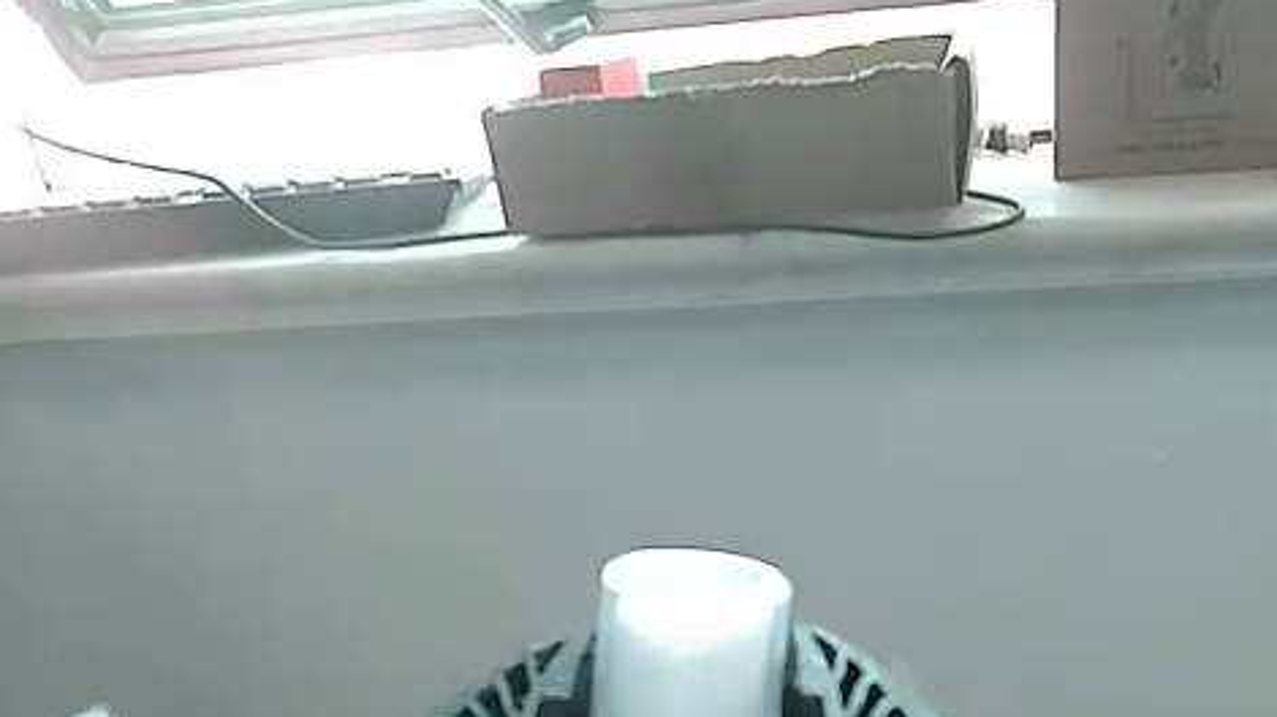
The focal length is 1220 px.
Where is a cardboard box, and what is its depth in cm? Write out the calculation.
Location: (846, 131)
Edges: (494, 167), (973, 118)
Apparent span = √((973 - 494)² + (167 - 118)²) = 481 px
True span ≈ 18.2 cm
Distance from the camera = focal length · true span / apparent span = 1220 · 18.2 / 481 = 46.2 cm
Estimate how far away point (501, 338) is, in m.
0.520
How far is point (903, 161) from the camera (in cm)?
42.8
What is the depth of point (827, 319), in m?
0.494
